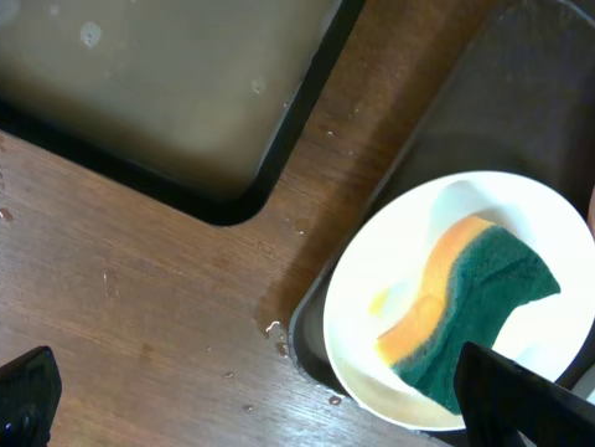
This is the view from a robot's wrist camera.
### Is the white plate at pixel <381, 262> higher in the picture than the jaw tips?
Yes.

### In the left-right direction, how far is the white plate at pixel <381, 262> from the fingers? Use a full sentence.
Lining my fingers up with the white plate at pixel <381, 262> takes a sideways move of 0.083 m right.

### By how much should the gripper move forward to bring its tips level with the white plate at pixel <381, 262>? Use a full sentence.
Along where the gripper points, the separation between its tips and the white plate at pixel <381, 262> is 0.164 m.

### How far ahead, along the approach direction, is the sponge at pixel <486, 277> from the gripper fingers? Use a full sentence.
Depth-wise, along the approach, the sponge at pixel <486, 277> lies in front of the fingers by 0.135 m.

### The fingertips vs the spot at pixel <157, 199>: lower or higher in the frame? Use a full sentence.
The fingertips are lower in the frame.

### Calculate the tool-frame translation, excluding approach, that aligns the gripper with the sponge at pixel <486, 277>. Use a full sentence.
Aligning the claw with the sponge at pixel <486, 277> in the gripper frame takes 0.139 m right and 0.064 m down.

